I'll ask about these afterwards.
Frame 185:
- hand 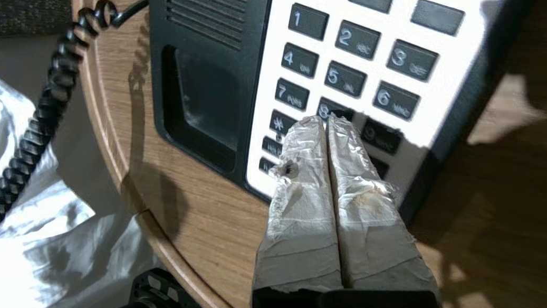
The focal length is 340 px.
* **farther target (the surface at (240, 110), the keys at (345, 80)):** The surface at (240, 110).
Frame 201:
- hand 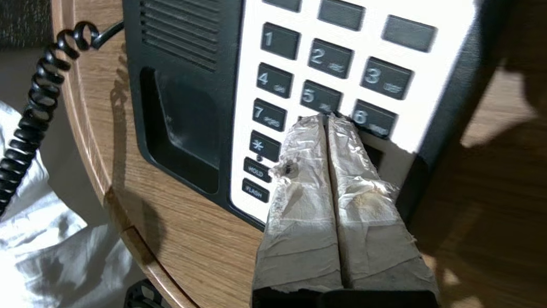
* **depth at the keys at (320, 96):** 117 millimeters.
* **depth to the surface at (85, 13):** 229 millimeters.
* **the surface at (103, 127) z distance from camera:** 258 millimeters.
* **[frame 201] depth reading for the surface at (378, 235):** 79 millimeters.
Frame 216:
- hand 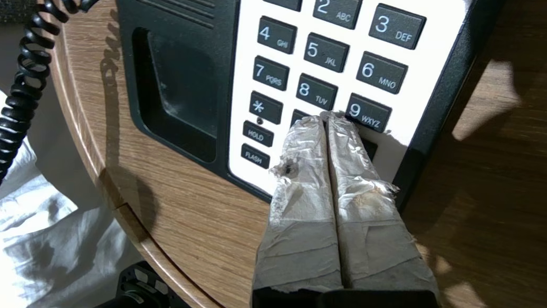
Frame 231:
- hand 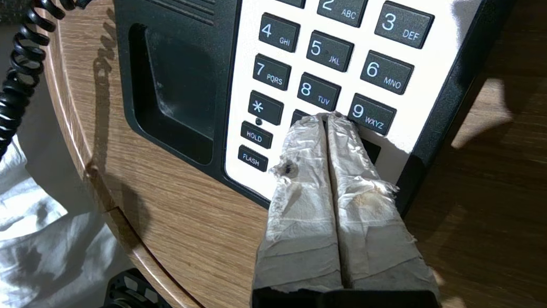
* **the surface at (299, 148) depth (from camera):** 104 millimeters.
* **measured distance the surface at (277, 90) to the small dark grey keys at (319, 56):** 22 millimeters.
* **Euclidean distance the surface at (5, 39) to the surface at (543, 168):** 598 millimeters.
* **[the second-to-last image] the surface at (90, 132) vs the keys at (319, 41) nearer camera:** The keys at (319, 41).
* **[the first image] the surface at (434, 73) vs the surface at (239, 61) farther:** The surface at (239, 61).
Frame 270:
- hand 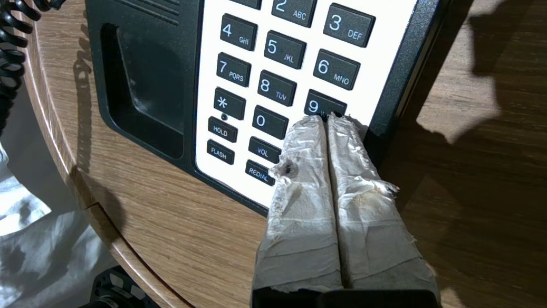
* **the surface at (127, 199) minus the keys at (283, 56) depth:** 132 millimeters.
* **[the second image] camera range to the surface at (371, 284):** 70 millimeters.
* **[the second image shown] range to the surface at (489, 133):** 123 millimeters.
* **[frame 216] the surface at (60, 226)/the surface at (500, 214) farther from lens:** The surface at (60, 226).
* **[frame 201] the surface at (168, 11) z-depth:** 134 millimeters.
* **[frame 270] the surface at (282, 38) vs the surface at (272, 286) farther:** The surface at (282, 38).
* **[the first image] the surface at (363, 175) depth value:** 94 millimeters.
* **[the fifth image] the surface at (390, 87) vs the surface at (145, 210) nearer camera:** The surface at (390, 87).
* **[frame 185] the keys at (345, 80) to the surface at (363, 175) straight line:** 39 millimeters.
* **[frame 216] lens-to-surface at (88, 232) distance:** 645 millimeters.
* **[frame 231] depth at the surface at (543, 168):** 117 millimeters.
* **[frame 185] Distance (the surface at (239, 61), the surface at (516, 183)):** 122 millimeters.
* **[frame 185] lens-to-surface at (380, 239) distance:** 79 millimeters.
